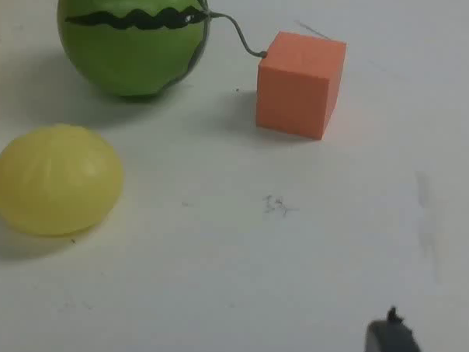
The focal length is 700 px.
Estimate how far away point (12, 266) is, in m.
0.298
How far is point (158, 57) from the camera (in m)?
0.347
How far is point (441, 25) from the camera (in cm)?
42.7
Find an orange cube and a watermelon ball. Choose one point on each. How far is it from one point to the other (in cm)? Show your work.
Orange cube: pixel (300, 85), depth ≈ 33.8 cm
Watermelon ball: pixel (132, 18), depth ≈ 33.3 cm
Gap across the image ≈ 8.6 cm
Depth gap = 33.8 - 33.3 = 0.5 cm
Straight-line distance = √(gap across the image² + depth gap²) = √(8.6² + 0.5²) = 8.6 cm
